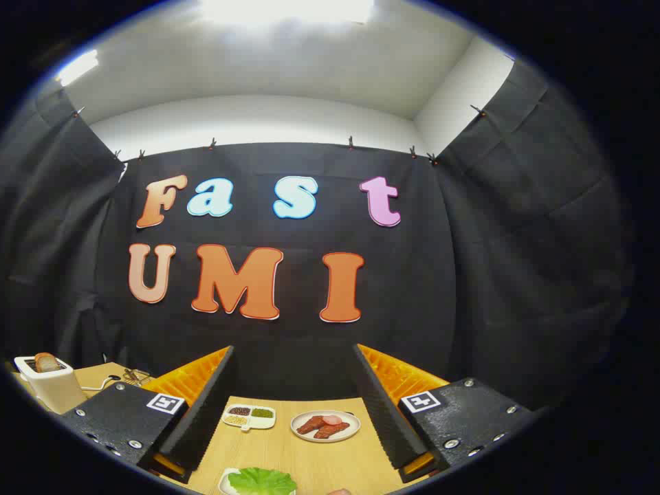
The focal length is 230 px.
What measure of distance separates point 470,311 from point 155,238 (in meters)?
1.511

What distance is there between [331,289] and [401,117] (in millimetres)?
2204

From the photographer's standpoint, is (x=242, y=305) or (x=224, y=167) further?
(x=224, y=167)

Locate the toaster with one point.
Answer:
[53, 385]

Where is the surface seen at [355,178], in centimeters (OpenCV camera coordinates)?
(13.1, -39.0, 106.6)

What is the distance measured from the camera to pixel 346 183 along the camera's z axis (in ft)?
3.428

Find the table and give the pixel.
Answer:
[291,454]

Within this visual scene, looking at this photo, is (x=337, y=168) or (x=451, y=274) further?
(x=337, y=168)

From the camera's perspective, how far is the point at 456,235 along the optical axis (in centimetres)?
98.9

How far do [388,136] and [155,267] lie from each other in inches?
74.38

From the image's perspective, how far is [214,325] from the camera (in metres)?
0.755

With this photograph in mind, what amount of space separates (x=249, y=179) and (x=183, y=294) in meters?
0.681

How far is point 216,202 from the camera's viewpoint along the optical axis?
928mm

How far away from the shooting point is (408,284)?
912 millimetres

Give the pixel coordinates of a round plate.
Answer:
[325, 426]

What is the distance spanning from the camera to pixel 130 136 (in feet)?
3.588

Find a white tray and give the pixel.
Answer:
[225,483]

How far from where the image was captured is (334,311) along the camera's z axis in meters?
0.830

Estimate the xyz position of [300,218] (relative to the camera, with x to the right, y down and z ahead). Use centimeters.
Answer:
(-12.2, -14.3, 94.3)

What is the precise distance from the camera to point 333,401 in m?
0.655

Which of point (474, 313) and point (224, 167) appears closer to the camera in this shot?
point (474, 313)
